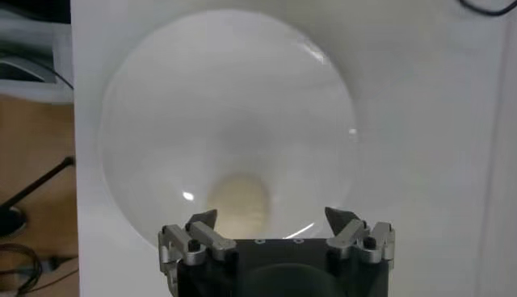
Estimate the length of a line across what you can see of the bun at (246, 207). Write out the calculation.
Physical size ≈ 8.0 cm
Endpoints: (208, 207), (268, 207)
Apparent size = 268 − 208 = 60 px
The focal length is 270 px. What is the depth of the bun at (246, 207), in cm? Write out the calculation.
Distance = focal length × physical size ÷ apparent size = 270 × 8.0 ÷ 60 = 36.0 cm
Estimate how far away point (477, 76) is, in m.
0.39
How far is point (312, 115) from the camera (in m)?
0.35
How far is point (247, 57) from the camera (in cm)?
32.8
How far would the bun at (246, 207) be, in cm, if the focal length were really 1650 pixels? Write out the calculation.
Distance = focal length × physical size ÷ apparent size = 1650 × 8.0 ÷ 60 = 220.0 cm
